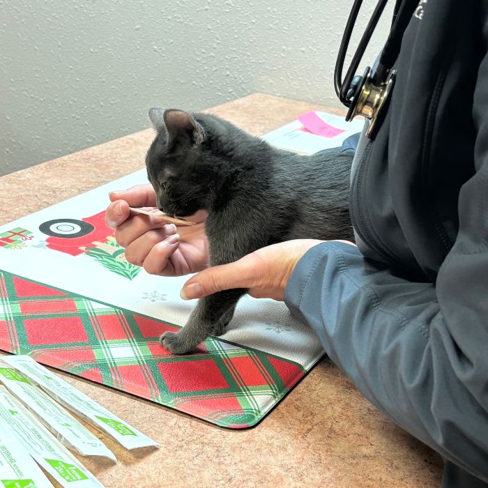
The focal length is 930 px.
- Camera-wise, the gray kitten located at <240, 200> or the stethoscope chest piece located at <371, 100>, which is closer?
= stethoscope chest piece
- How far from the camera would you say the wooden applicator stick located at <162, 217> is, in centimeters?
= 89.5
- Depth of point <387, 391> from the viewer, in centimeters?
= 65.0
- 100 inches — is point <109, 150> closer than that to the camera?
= yep
